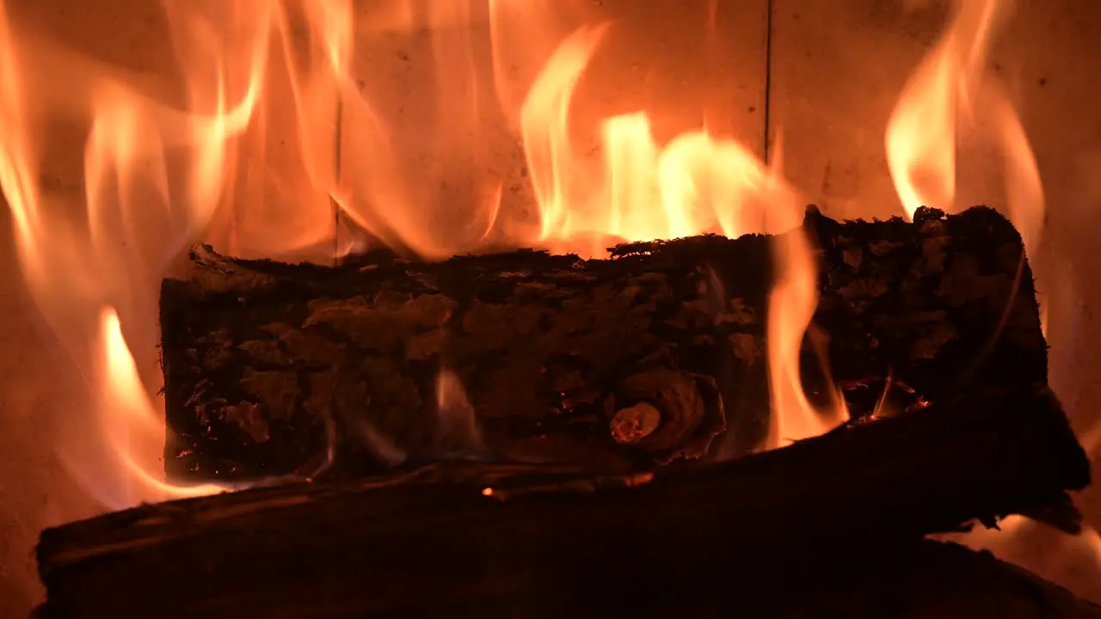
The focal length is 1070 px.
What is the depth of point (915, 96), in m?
0.524
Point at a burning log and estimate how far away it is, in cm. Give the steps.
Location: (608, 534)
Opposite edges: (46, 573), (1085, 481)
Apparent size = sqrt((1085 - 46)^2 + (573 - 481)^2) = 1043 px
True size ≈ 35.0 cm
Distance = focal length * true size / apparent size = 1070 * 35.0 / 1043 = 35.9 cm
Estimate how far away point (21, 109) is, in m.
0.524
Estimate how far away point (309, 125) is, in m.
0.525
